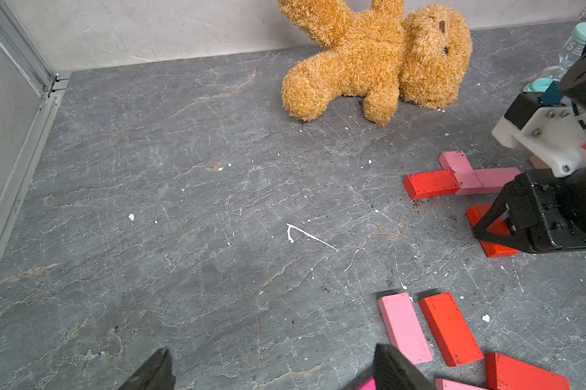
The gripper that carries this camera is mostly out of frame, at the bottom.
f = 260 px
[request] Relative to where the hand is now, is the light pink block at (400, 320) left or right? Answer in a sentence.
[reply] From the hand's current position, the light pink block at (400, 320) is to the right.
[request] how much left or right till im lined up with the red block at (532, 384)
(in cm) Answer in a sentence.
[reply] Laterally, the red block at (532, 384) lies away from the gripper tips by 22.9 centimeters to the right.
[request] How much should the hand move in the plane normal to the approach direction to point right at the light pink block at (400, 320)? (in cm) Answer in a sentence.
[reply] To center the light pink block at (400, 320) on the tool axis, the gripper moves 12.5 centimeters to the right and 11.6 centimeters down.
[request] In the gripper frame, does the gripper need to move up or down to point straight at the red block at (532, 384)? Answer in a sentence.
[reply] For pointing at the red block at (532, 384), the required vertical shift in the gripper frame is down.
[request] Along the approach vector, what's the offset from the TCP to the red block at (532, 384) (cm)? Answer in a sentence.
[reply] The forward distance from the fingertips along the gripper's axis to the red block at (532, 384) is 8.3 centimeters.
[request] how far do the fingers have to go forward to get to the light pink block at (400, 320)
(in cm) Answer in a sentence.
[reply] To be level with the light pink block at (400, 320), the gripper must still advance 12.7 centimeters.
